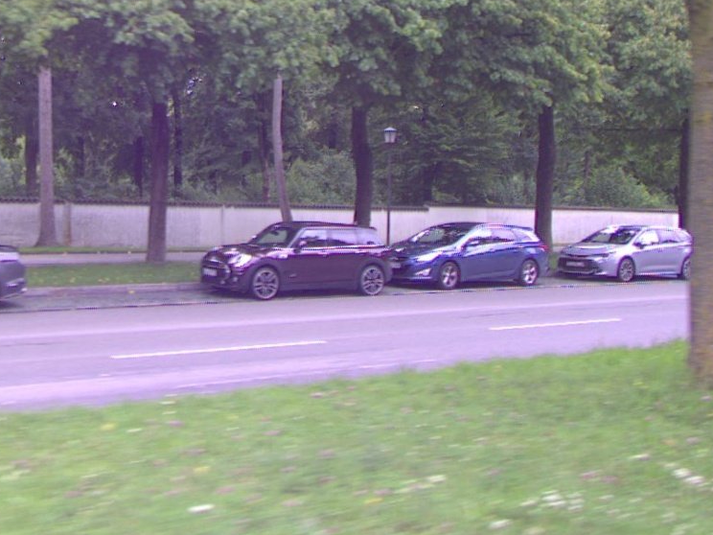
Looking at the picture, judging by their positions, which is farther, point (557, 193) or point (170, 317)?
point (557, 193)

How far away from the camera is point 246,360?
31.1 feet

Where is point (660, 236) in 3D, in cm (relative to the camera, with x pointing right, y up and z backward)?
(808, 90, -2809)

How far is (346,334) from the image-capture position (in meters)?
11.9

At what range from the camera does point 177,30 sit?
16.9m

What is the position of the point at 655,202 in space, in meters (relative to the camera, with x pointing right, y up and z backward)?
(16.15, 3.59, -56.84)

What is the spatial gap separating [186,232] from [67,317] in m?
22.3

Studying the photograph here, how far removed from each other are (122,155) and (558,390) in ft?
197

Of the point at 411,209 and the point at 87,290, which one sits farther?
the point at 411,209

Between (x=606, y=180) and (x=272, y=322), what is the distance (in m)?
44.4

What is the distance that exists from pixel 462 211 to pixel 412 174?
9.06 ft

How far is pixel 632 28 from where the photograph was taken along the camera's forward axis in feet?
92.9

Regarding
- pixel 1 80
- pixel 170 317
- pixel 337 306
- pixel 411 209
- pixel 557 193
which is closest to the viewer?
pixel 170 317

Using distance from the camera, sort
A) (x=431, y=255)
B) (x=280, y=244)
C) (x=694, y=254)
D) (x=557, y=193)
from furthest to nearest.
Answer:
(x=557, y=193)
(x=431, y=255)
(x=280, y=244)
(x=694, y=254)

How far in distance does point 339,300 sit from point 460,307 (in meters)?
2.12

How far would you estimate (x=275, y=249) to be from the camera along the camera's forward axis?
18923mm

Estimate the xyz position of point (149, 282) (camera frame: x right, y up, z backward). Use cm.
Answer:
(-431, -31, -1932)

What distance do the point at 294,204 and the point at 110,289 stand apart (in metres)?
21.6

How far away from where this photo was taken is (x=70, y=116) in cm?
3269

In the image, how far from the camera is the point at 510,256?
938 inches

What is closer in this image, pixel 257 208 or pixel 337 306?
pixel 337 306

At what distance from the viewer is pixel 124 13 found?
16.9 m

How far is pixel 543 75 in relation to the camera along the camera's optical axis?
24.6m
